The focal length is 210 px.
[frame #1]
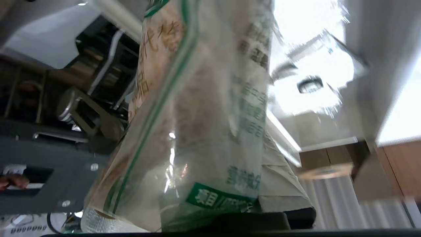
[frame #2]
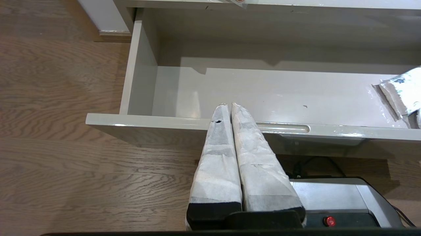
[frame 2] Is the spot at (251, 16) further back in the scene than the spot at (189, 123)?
Yes.
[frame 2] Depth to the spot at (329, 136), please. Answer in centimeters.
Around 32.2 centimetres.
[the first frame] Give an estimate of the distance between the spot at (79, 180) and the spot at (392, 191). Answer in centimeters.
Around 72.4 centimetres.
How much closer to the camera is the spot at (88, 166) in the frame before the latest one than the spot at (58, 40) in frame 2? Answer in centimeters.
74.4 centimetres.
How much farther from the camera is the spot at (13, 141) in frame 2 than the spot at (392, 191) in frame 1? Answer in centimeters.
38.5 centimetres.
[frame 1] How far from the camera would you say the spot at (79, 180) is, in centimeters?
Around 34.4 centimetres.
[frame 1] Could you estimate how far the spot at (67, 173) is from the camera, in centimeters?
Around 32.6 centimetres.
